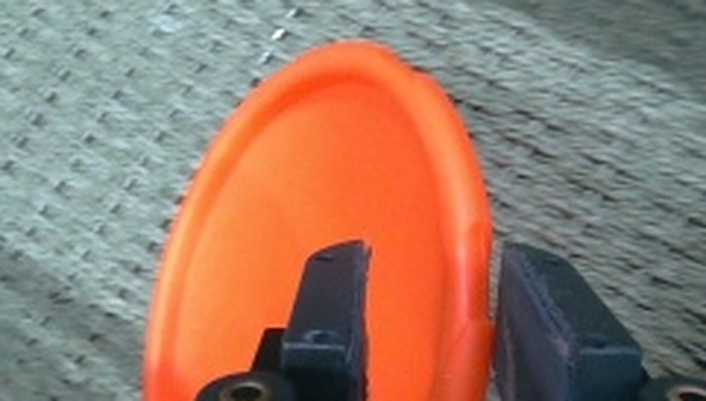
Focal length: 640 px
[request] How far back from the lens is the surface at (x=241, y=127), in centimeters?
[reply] 20.5 centimeters.
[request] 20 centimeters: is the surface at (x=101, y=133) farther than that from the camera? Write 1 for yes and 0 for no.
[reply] 1
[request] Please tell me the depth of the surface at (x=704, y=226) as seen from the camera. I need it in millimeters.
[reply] 202 millimeters.
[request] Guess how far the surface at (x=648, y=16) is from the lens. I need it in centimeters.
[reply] 22.4 centimeters.
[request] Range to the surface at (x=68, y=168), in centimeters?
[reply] 25.0 centimeters.
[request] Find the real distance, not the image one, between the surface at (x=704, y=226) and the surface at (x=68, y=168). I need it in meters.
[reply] 0.229 meters.
